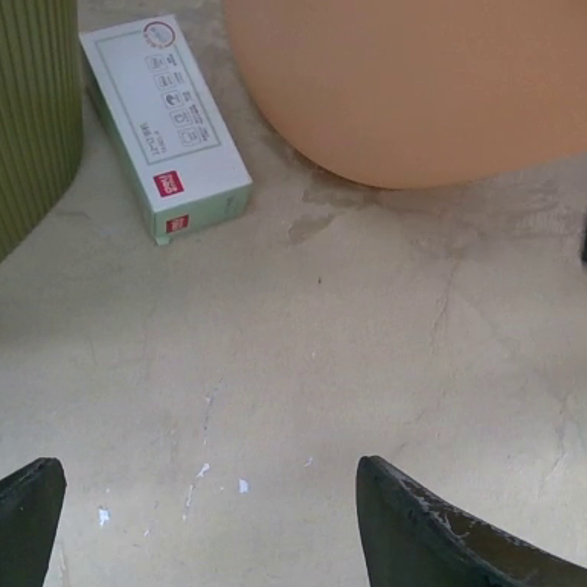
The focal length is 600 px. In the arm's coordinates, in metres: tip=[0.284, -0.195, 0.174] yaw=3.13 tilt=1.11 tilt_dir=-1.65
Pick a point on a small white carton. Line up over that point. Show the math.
Small white carton: pixel (153, 99)
Spot straight below the gripper: (175, 505)
Error right in the image: about -0.020 m
Error up in the image: about 0.205 m
Image right, in the arm's axes = (cos(yaw), sin(yaw)) = (cos(3.13), sin(3.13)) = (-1.000, 0.012)
Image up, in the arm's axes = (-sin(yaw), cos(yaw)) = (-0.012, -1.000)
Move = error right * image right + error up * image up = -0.020 * (-1.000, 0.012) + 0.205 * (-0.012, -1.000) = (0.018, -0.205) m
Target = tip + move = (0.284, -0.195) + (0.018, -0.205) = (0.302, -0.400) m
Distance to move = sqrt(0.018^2 + (-0.205)^2) = 0.206 m
Lined up to begin with (within 0.02 m)? 0.206 >= 0.02, so no
